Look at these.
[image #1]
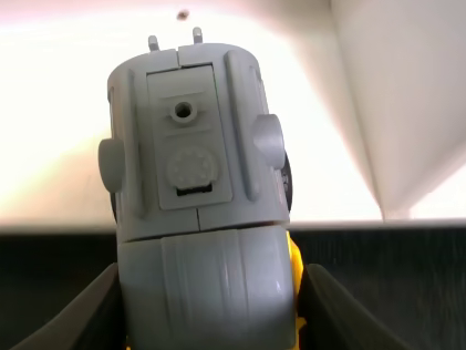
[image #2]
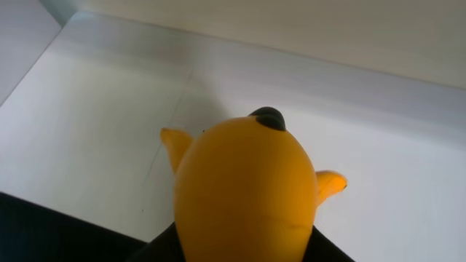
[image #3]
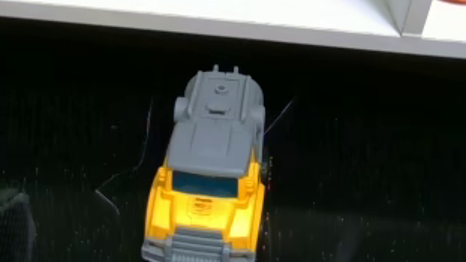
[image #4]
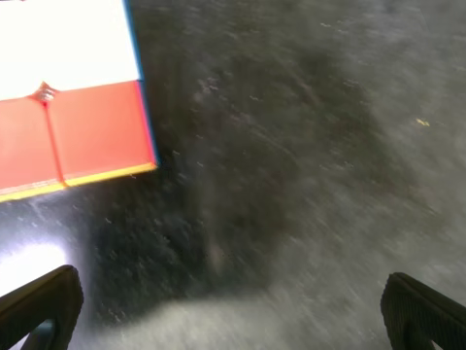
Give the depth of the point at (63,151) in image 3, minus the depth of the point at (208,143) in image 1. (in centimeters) 23.7 cm
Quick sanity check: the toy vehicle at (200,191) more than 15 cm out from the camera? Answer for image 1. no
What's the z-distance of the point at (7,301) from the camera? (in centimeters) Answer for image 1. 24.6 cm
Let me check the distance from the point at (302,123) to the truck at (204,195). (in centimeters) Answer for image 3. 13.6 cm
